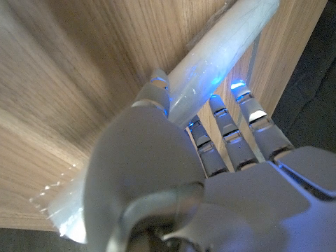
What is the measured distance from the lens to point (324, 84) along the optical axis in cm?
52.4

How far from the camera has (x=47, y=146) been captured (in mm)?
177

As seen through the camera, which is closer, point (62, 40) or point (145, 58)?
point (62, 40)

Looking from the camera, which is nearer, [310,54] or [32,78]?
[32,78]

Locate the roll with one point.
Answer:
[215,59]

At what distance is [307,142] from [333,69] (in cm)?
37.4

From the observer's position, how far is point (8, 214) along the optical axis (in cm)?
20.1

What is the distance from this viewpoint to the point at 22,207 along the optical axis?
205 mm

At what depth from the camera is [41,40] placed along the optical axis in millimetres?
128

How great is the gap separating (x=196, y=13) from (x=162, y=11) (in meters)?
0.048

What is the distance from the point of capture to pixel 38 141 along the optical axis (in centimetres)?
17.0

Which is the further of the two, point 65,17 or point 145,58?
point 145,58

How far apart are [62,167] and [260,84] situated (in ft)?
1.490

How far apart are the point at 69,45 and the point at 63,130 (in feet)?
0.269

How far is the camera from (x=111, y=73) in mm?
171

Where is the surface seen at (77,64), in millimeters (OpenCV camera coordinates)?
(-80, -51, 150)

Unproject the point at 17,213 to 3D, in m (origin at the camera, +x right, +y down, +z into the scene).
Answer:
(-0.187, 0.101, 0.207)

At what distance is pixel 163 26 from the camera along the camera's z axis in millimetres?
173
